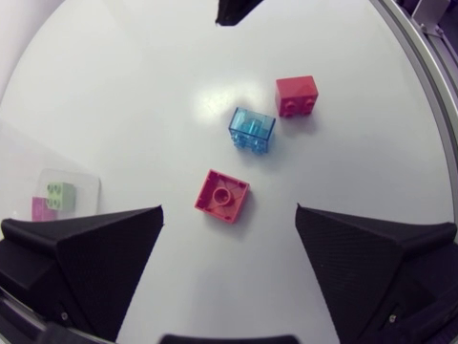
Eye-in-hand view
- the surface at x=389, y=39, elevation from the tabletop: 0 millimeters
